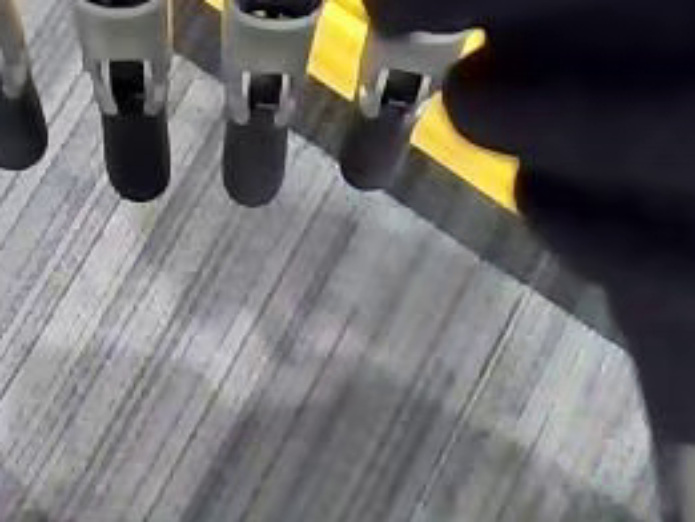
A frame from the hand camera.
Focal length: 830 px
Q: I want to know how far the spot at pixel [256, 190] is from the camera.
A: 21.0cm
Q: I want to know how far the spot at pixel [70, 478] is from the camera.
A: 53.2cm
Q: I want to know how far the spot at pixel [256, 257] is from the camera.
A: 58.7cm
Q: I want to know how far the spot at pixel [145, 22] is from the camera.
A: 14.2cm
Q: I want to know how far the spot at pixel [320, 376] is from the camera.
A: 58.5cm
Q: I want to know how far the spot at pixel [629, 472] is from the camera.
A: 62.7cm
